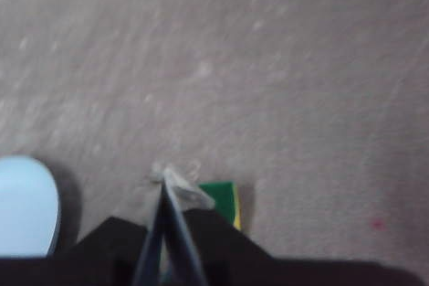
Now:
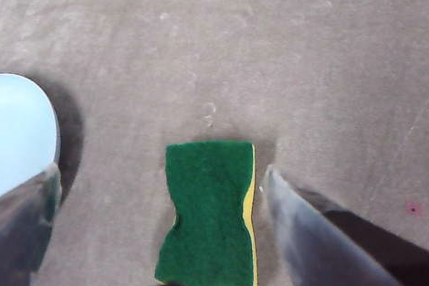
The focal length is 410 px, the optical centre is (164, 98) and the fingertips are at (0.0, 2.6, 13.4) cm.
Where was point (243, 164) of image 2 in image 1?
[227, 201]
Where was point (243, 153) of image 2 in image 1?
[226, 191]
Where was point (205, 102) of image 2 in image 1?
[190, 161]
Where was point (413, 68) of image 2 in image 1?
[355, 112]
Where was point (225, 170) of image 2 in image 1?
[212, 207]
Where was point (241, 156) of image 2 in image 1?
[225, 193]
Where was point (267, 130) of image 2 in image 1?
[245, 176]
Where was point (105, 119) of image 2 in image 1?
[101, 188]
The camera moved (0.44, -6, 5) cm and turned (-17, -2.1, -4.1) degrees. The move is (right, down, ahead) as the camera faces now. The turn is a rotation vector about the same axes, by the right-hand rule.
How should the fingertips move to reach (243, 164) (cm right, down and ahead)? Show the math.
Same point in image 1: (227, 201)
Lens distortion: small
With the camera's turn undone = (227, 201) rotated by (17, 2.1, 4.1) degrees = (237, 82)
Shift in y = 82 − 164 = -82 px
Pixels from centre = 82 − 98 = -16 px
Depth = (focal length × move down − pixels from centre × move ahead) ÷ shift = (410 × (-6) − (-16) × 5) ÷ (-82) = (-2460 − (-80)) ÷ (-82) = -2380 ÷ (-82) = 29.0 cm
Right of the camera = (x − centre x) × depth ÷ focal length = (243 − 164) × 29.0 ÷ 410 = 5.6 cm
Down from the camera = (y − centre y) × depth ÷ focal length = (164 − 98) × 29.0 ÷ 410 = 4.7 cm
Offset = (right, down, depth) − fingertips = (5.6, 4.7, 29.0) − (0.0, 2.6, 13.4) = (5.6, 2.1, 15.6) cm
Would the fingertips close on that exact spot? no
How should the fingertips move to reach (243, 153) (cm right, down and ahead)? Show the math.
Same point in image 1: (226, 191)
Lens distortion: small
With the camera's turn undone = (226, 191) rotated by (17, 2.1, 4.1) degrees = (238, 73)
Shift in y = 73 − 153 = -80 px
Pixels from centre = 73 − 98 = -25 px
Depth = (focal length × move down − pixels from centre × move ahead) ÷ shift = (410 × (-6) − (-25) × 5) ÷ (-80) = (-2460 − (-125)) ÷ (-80) = -2335 ÷ (-80) = 29.2 cm
Right of the camera = (x − centre x) × depth ÷ focal length = (243 − 164) × 29.2 ÷ 410 = 5.6 cm
Down from the camera = (y − centre y) × depth ÷ focal length = (153 − 98) × 29.2 ÷ 410 = 3.9 cm
Offset = (right, down, depth) − fingertips = (5.6, 3.9, 29.2) − (0.0, 2.6, 13.4) = (5.6, 1.3, 15.8) cm
Would the fingertips close on that exact spot? no
